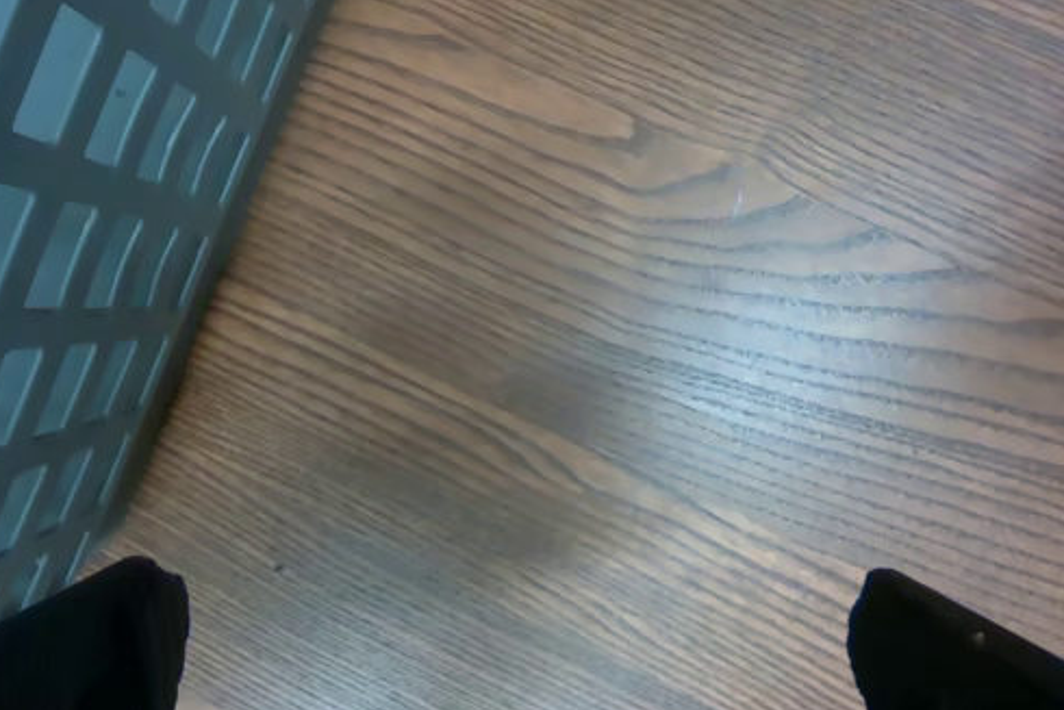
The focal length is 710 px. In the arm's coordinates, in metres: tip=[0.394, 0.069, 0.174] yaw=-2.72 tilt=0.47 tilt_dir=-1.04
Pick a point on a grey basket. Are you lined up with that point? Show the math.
Grey basket: pixel (11, 244)
Spot straight below the gripper: (534, 441)
Offset right in the image: about -0.105 m
Offset up in the image: about 0.055 m
Image right, in the arm's axes = (cos(yaw), sin(yaw)) = (cos(-2.72), sin(-2.72)) = (-0.912, -0.409)
Image up, in the arm's axes = (-sin(yaw), cos(yaw)) = (0.409, -0.912)
Move = offset right * image right + offset up * image up = -0.105 * (-0.912, -0.409) + 0.055 * (0.409, -0.912) = (0.118, -0.007) m
Target = tip + move = (0.394, 0.069) + (0.118, -0.007) = (0.512, 0.062) m
Distance to move = sqrt(0.118^2 + (-0.007)^2) = 0.118 m
Lined up (within 0.02 m)? 0.118 >= 0.02, so no
